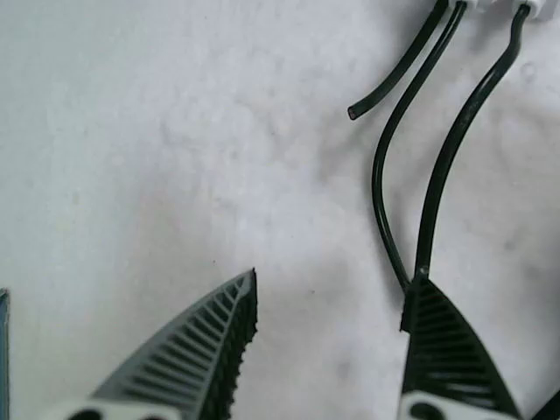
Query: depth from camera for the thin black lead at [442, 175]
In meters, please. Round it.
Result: 0.13
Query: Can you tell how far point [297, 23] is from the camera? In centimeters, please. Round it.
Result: 18
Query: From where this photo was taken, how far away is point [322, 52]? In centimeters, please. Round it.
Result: 17
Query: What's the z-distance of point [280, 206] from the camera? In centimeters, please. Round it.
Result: 16
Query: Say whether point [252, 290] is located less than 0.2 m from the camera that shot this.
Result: yes
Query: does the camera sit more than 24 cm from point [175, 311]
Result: no
